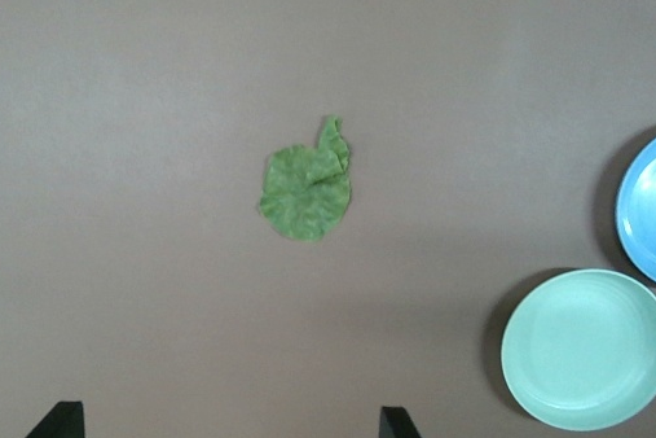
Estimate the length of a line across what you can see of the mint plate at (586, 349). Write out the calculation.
Physical size ≈ 19.7 cm
Edges: (586, 270), (586, 430)
Apparent size = 430 - 270 = 160 px
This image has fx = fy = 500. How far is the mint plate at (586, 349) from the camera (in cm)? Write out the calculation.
Distance = focal length * physical size / apparent size = 500 * 19.7 / 160 = 61.6 cm
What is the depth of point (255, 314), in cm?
62.6
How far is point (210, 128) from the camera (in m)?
0.599
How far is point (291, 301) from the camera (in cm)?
62.2
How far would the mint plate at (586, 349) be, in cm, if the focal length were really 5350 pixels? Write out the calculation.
Distance = focal length * physical size / apparent size = 5350 * 19.7 / 160 = 658.7 cm
